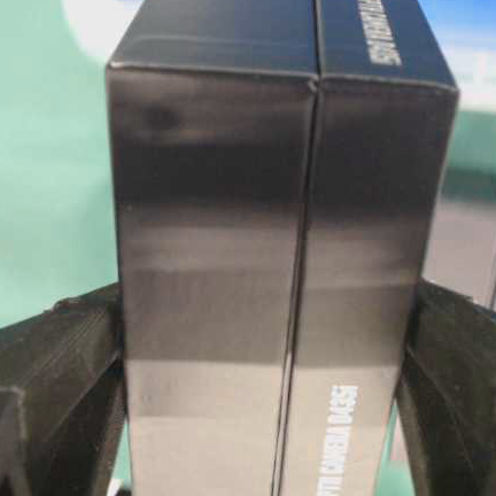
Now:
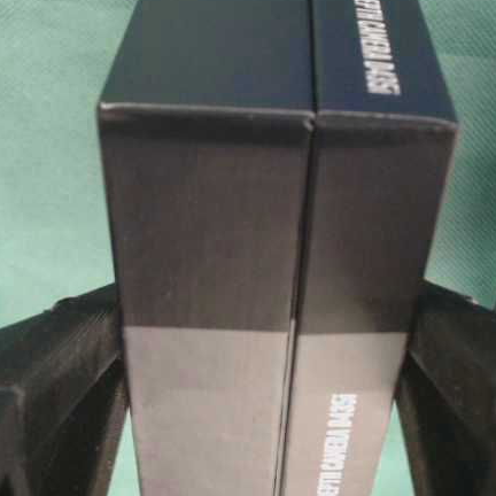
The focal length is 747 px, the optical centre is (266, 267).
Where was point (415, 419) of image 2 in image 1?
on the gripper
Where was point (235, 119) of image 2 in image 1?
moved
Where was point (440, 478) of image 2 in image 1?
on the gripper
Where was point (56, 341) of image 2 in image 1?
on the gripper
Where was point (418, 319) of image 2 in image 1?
on the gripper
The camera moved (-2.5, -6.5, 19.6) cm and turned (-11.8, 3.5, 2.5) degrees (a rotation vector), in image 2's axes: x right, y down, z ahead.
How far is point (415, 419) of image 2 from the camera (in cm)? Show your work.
In image 1: it moves with the camera, so can't triangulate
Estimated depth ≈ 13.6 cm
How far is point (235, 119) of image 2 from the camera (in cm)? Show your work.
In image 1: it moved, so can't triangulate
Estimated depth ≈ 9.7 cm
